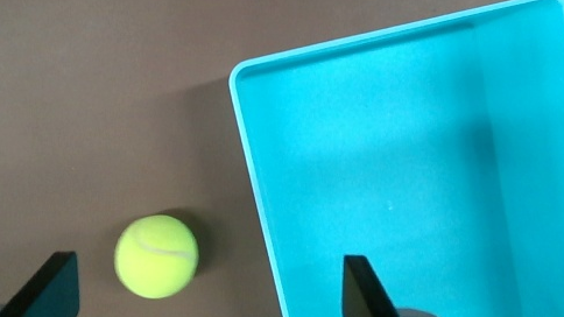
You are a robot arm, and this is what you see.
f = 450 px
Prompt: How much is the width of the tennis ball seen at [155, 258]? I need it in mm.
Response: 69 millimeters

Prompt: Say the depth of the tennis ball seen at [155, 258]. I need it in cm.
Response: 36.3 centimeters

